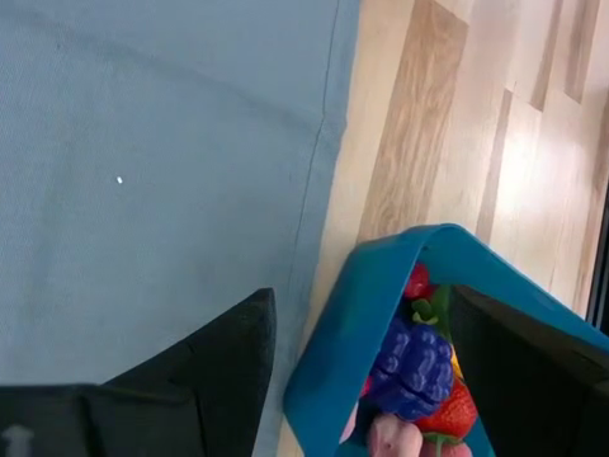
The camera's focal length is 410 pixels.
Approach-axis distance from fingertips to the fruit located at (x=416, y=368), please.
74 mm in the pointing direction.
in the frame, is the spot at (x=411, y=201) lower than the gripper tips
No.
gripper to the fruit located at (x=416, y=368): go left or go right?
The fruit located at (x=416, y=368)? right.
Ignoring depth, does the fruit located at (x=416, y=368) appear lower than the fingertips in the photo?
Yes.
